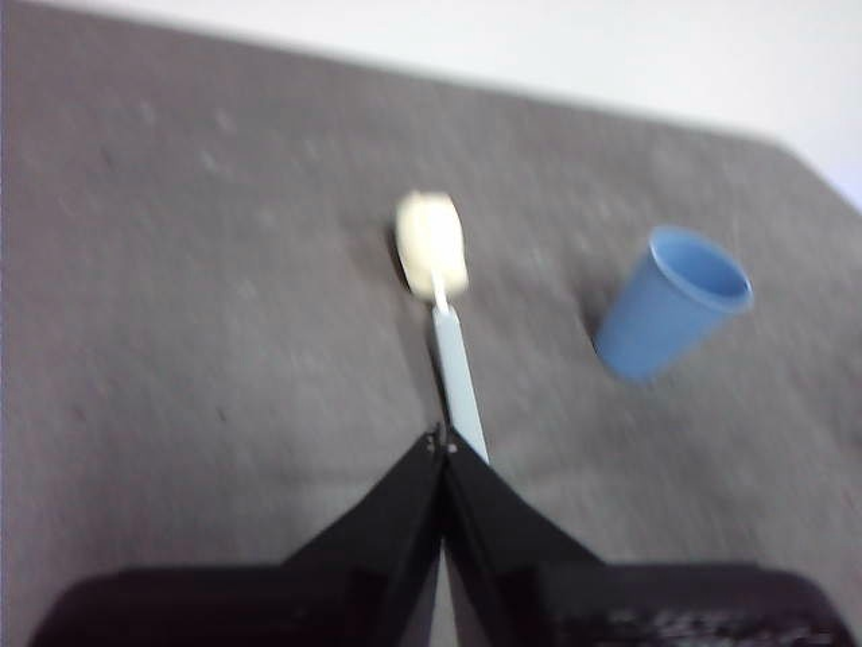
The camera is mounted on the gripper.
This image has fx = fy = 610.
Does the brush handle at [465, 421] lie on the left-hand or right-hand side of the gripper? Return JSON.
Answer:
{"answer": "right"}
The gripper must shift which way to line up with the cup at [641, 320], left or right? Return JSON.
Answer:
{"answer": "right"}
Quick check: fingertips to the cup at [641, 320], along the approach axis, how far in inches? A rough figure will do. Return JSON.
Answer:
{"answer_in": 12}
How far does the arm still need to advance before the fingertips are even with the brush handle at [465, 421] in inches? A rough figure will do. Return JSON.
Answer:
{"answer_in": 9}
